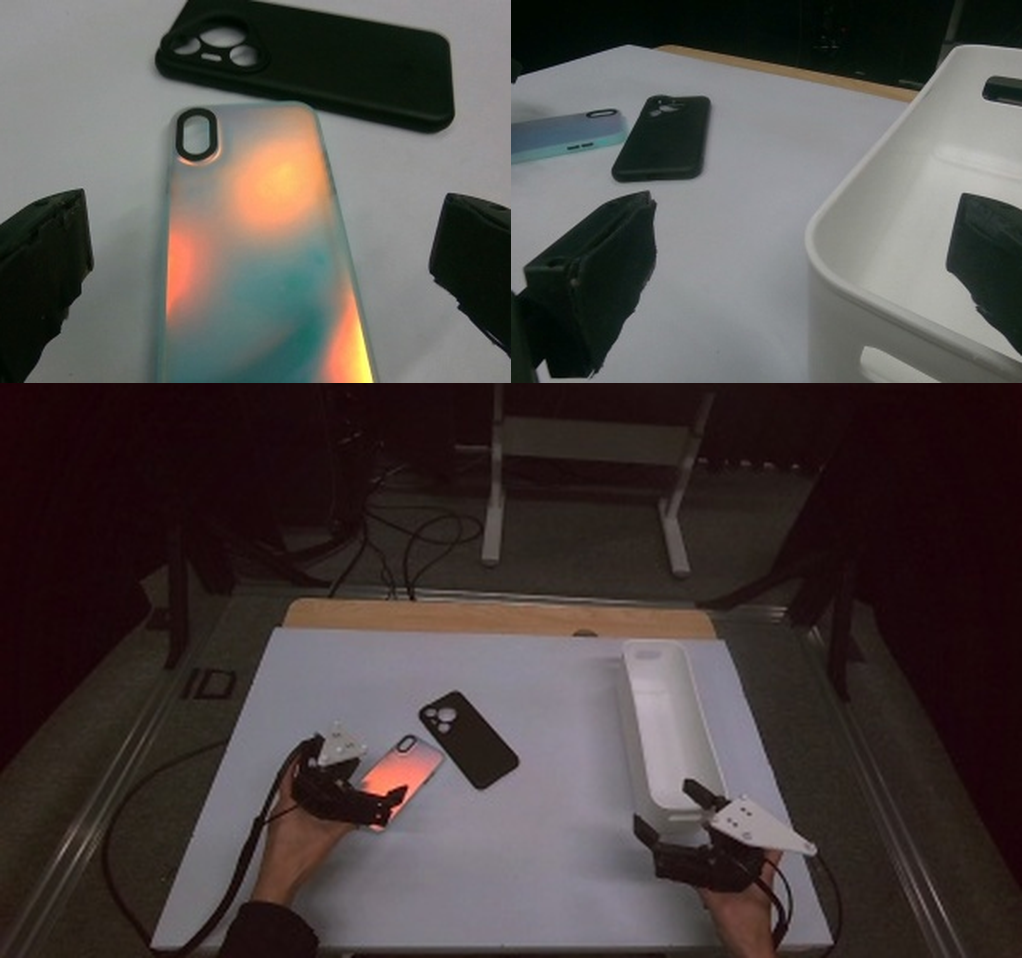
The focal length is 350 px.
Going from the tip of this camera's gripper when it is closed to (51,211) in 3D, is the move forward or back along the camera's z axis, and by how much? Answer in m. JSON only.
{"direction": "back", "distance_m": 0.042}

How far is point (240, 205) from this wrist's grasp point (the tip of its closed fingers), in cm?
3.4

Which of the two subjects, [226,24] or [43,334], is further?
[226,24]

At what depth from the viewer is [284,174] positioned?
15.6cm

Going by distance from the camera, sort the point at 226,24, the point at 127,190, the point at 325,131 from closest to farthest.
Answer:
the point at 127,190 < the point at 325,131 < the point at 226,24

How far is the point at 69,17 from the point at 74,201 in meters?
0.20

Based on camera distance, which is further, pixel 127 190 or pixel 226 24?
pixel 226 24

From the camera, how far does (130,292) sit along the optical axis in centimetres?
13.5

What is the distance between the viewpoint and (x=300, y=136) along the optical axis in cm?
16.8

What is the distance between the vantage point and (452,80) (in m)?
0.21

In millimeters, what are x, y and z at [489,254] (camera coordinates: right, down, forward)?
(50, 14, 78)

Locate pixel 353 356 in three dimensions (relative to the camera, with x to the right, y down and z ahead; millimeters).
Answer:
(34, 57, 122)

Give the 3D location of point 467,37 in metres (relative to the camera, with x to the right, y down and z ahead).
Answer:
(0.136, -0.100, 0.234)

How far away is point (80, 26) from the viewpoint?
0.704 ft

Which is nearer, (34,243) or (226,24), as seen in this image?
(34,243)

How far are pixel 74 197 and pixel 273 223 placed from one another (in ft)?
0.27

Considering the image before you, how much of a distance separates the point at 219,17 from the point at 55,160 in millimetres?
129

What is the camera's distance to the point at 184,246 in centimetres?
13.6

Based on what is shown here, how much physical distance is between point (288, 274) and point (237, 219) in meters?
0.03

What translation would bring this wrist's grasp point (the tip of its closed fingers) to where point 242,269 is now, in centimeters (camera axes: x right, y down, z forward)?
(-0.6, 2.2, 1.9)

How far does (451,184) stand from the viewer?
17.4cm

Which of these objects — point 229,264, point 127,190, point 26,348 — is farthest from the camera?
point 127,190

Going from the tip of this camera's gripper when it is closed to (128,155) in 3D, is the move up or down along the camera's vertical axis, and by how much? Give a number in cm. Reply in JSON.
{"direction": "up", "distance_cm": 2.5}

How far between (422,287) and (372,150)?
70 mm

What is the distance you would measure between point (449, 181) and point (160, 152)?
14.2 centimetres

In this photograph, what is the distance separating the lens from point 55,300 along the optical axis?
0.07 meters

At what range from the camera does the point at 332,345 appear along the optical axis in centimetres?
12.3
